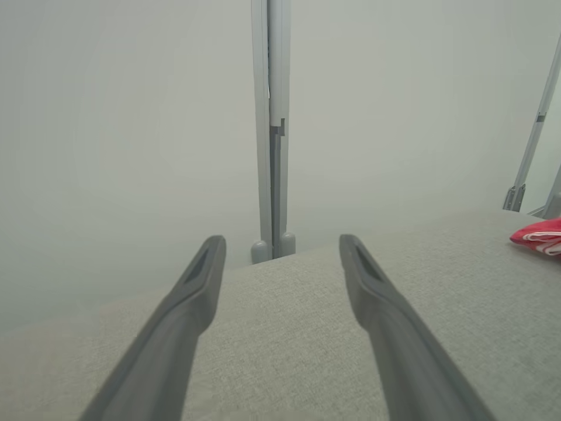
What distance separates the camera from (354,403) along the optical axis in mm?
176

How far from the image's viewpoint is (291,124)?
61.0 cm

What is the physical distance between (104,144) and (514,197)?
1303 mm

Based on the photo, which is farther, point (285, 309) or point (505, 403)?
point (285, 309)

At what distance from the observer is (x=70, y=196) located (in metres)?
0.464

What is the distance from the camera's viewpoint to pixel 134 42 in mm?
442

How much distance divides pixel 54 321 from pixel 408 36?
815 mm

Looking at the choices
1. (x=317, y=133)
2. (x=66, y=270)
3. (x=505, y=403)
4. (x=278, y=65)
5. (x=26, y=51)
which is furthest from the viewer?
(x=317, y=133)

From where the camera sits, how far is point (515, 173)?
3.398 feet

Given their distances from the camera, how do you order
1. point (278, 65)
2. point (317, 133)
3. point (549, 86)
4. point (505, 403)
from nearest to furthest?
point (505, 403)
point (278, 65)
point (317, 133)
point (549, 86)

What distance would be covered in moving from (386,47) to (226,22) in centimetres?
36.3

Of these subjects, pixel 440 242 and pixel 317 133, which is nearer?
pixel 440 242

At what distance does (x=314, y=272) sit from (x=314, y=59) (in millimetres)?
454

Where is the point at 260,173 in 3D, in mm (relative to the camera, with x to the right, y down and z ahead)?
(-40, -78, 614)

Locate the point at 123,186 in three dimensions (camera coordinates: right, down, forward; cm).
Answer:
(-27.0, -4.2, 49.6)

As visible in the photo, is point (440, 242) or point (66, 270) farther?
point (66, 270)

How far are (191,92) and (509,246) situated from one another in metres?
0.544

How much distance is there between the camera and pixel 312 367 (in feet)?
0.663

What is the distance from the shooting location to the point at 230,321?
0.252 metres

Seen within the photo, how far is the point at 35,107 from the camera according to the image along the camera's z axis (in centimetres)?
41.1

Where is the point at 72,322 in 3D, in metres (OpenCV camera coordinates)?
(-0.196, 0.105, 0.263)

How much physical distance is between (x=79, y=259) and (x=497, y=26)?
1140 millimetres

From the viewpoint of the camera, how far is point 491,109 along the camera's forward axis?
85.5 cm
